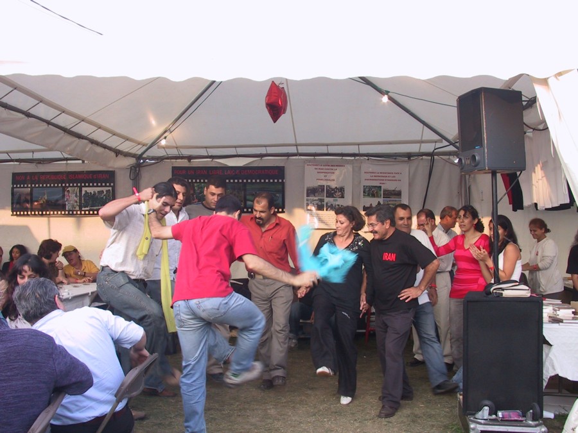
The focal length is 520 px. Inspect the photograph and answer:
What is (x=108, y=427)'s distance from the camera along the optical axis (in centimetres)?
256

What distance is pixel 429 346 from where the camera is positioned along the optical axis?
4.56m

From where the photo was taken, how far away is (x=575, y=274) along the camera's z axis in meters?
5.62

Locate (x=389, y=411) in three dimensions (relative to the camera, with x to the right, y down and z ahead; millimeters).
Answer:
(792, 1538, 4113)

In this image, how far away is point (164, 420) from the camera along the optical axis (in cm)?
404

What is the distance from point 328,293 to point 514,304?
155 cm

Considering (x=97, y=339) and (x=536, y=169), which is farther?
(x=536, y=169)

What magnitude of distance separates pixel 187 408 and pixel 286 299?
174 cm

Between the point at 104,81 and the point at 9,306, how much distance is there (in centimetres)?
244

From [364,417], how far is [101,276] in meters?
2.32

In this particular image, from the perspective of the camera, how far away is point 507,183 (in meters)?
6.14

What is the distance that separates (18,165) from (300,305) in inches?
185

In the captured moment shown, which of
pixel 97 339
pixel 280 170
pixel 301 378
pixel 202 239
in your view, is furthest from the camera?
pixel 280 170

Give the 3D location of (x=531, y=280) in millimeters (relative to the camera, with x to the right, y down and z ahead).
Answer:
(2906, 762, 6258)

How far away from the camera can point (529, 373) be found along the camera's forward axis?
3475 mm

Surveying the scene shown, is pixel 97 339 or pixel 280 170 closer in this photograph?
pixel 97 339

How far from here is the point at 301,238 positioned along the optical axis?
16.6 ft

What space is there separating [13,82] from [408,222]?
146 inches

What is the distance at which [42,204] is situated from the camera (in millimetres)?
7695

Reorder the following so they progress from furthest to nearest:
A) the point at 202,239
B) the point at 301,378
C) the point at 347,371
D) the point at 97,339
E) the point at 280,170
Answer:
1. the point at 280,170
2. the point at 301,378
3. the point at 347,371
4. the point at 202,239
5. the point at 97,339

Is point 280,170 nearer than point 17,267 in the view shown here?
No

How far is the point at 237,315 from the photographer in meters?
3.36

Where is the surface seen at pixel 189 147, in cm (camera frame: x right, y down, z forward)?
(-136, -95, 715)
